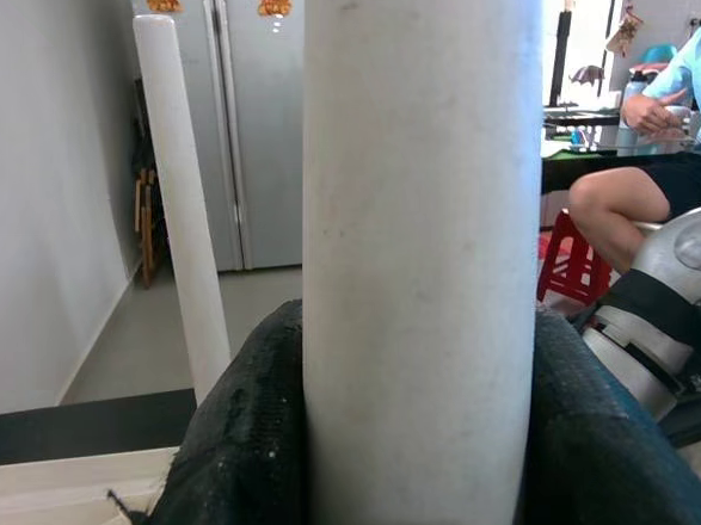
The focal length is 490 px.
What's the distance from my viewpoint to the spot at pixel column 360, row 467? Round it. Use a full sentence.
The spot at pixel column 360, row 467 sits about 6 cm away.

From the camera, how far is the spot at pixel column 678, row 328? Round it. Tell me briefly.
About 26 cm from the camera.

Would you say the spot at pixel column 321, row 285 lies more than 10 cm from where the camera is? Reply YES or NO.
NO

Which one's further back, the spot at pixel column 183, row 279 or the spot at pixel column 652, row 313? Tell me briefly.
The spot at pixel column 183, row 279 is further away.

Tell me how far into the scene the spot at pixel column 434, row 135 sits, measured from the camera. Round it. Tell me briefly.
5 cm or so.

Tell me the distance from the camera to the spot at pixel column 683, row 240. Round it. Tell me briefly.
Around 27 cm.

